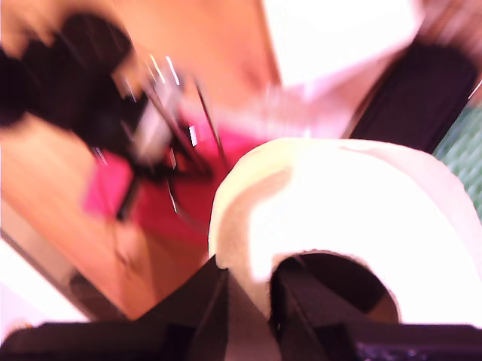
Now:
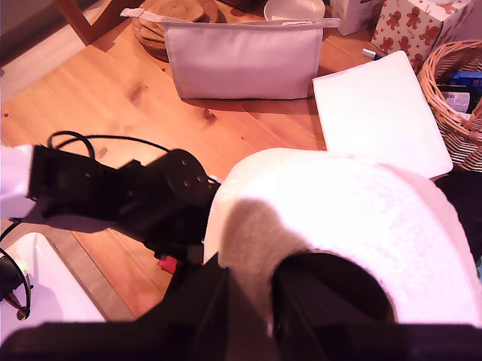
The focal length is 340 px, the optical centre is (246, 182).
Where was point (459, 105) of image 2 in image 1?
out of view
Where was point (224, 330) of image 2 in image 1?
on the gripper
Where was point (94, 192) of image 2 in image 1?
moved
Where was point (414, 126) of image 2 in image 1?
out of view
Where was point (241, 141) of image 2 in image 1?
[161, 13]
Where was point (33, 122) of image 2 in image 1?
out of view
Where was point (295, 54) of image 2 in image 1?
out of view
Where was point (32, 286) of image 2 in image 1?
out of view
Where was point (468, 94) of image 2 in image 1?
out of view
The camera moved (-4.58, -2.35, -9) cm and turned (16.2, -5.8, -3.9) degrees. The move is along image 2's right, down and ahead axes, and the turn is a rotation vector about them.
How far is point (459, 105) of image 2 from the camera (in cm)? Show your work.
Same point in image 1: out of view, so can't triangulate
Depth by eye ~ 53.8 cm
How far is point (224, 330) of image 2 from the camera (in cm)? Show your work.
Same point in image 1: it moves with the camera, so can't triangulate
Depth by eye ~ 10.4 cm
